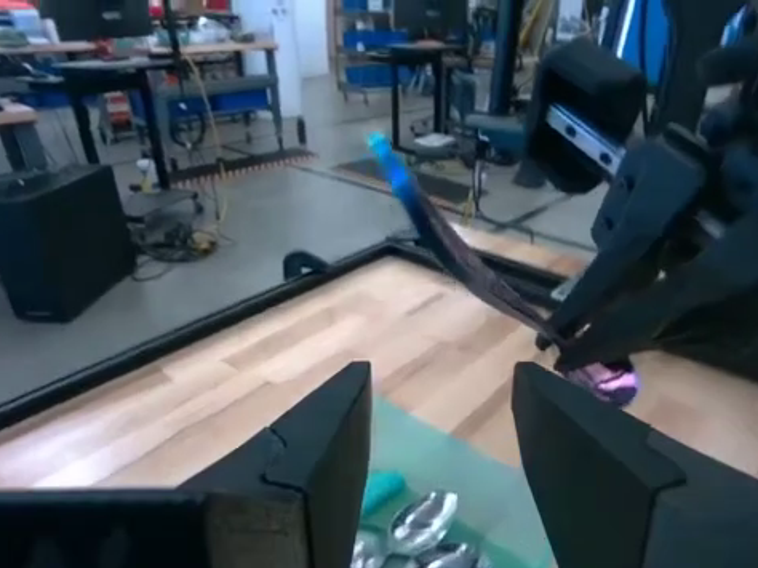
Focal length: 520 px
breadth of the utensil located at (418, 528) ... 1.3 inches
